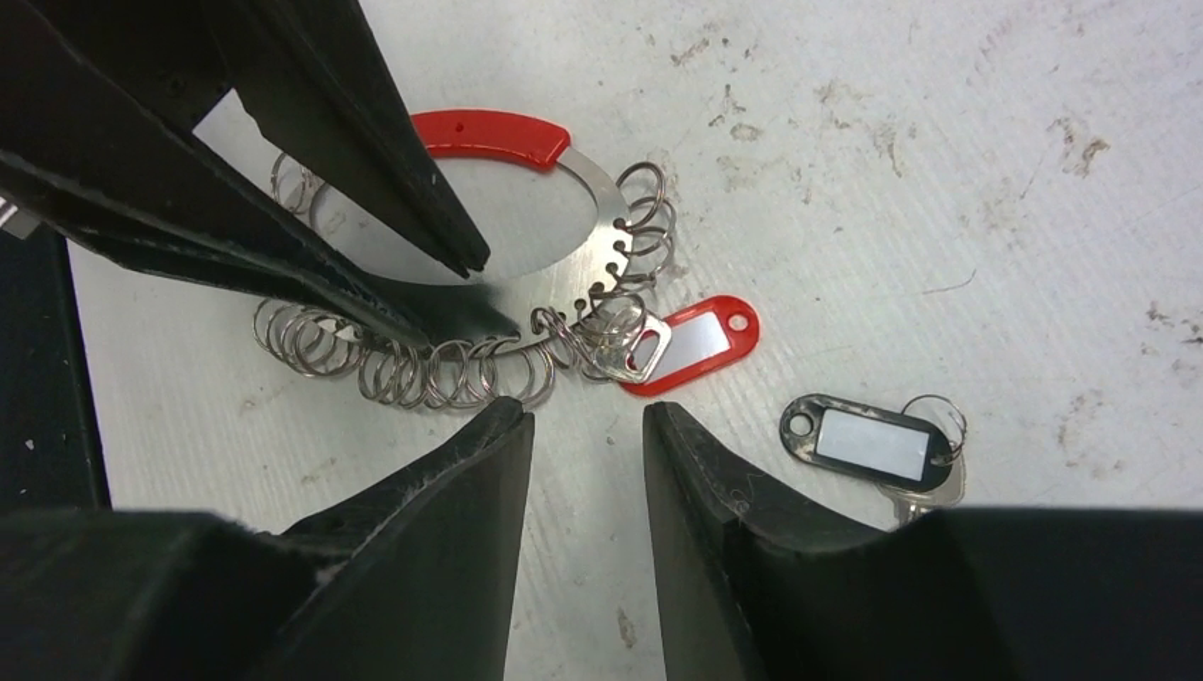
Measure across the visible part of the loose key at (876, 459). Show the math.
Physical size ≈ 4.5 cm
Opposite edges: (799, 459), (962, 459)
Size in the image = 962 - 799 = 163 px
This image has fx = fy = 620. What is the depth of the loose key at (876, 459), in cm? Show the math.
Distance from the camera = focal length * physical size / size in the image = 620 * 4.5 / 163 = 17.1 cm
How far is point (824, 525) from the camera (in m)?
0.075
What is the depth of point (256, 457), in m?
0.213
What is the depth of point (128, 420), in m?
0.224
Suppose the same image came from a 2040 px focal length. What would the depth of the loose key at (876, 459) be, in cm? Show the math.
Distance from the camera = focal length * physical size / size in the image = 2040 * 4.5 / 163 = 56.3 cm
